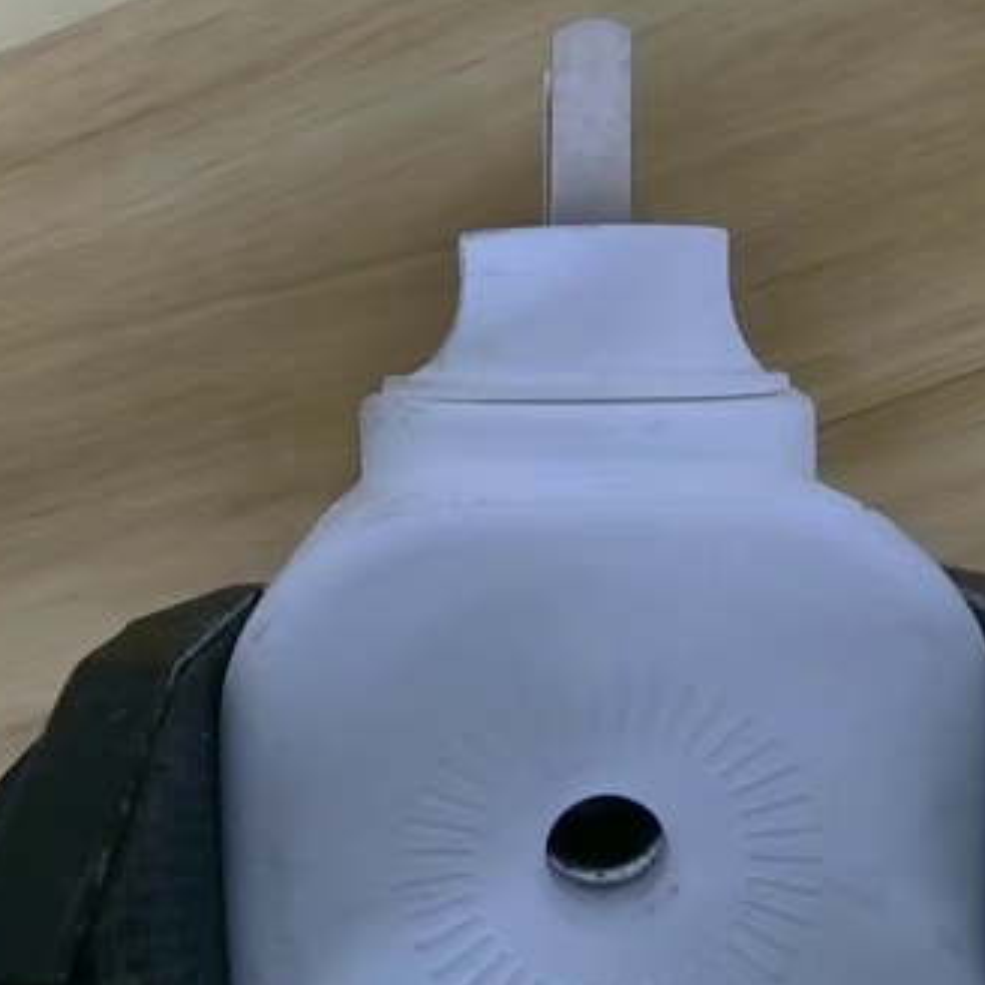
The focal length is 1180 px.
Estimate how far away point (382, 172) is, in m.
0.116
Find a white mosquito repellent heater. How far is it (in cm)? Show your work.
Pixel: (608, 824)
Endpoints: (250, 618), (974, 618)
Span in pixels = 974 - 250 = 724 px
Physical span: about 5.1 cm
Depth = focal length * physical span / span in pixels = 1180 * 5.1 / 724 = 8.3 cm
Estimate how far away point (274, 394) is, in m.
0.119
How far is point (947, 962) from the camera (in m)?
0.081
